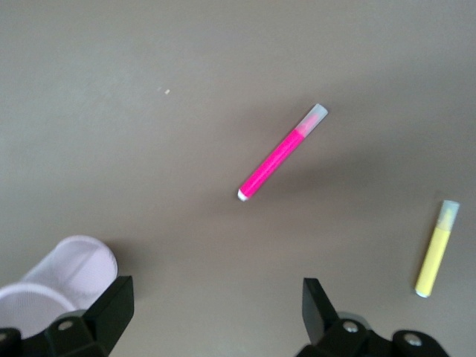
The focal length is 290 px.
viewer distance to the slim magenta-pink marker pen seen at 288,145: 31.5 cm.
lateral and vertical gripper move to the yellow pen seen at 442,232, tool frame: Right by 26.0 cm and down by 2.6 cm.
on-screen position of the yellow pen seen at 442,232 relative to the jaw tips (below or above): Above.
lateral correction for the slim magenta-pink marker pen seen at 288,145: Right.
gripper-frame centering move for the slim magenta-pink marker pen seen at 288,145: Right by 6.5 cm and up by 7.9 cm.
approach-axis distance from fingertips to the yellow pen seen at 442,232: 18.1 cm.
